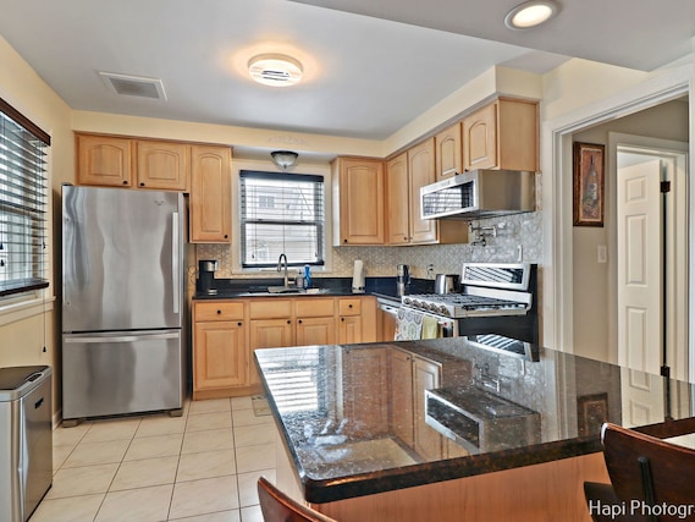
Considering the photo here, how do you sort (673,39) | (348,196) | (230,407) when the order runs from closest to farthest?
(673,39) < (230,407) < (348,196)

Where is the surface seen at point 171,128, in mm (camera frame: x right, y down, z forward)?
(-1550, -1162, 3589)

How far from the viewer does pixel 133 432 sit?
9.60ft

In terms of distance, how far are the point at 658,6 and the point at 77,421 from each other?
4134 millimetres

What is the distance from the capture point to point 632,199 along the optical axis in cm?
355

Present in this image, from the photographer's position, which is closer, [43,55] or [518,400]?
[518,400]

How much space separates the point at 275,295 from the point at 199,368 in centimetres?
90

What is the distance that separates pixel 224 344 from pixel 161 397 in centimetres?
65

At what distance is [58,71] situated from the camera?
106 inches

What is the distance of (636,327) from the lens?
3451mm

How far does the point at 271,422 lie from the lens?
10.0 feet

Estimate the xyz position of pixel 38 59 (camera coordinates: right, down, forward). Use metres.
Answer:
(-1.91, -1.25, 2.52)

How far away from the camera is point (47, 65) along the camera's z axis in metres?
2.60

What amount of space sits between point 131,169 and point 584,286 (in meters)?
3.69

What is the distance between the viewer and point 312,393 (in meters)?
1.03

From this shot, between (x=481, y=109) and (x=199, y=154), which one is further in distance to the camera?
(x=199, y=154)

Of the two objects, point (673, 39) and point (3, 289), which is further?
point (3, 289)

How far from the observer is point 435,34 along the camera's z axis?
2.24 m

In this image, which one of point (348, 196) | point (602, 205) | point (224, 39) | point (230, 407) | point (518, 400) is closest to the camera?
point (518, 400)

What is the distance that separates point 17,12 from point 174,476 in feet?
8.44

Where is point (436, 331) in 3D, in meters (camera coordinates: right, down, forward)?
(0.61, 0.48, 2.78)

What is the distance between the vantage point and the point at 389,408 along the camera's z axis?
92 centimetres

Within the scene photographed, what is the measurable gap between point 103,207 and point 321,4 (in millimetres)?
2457
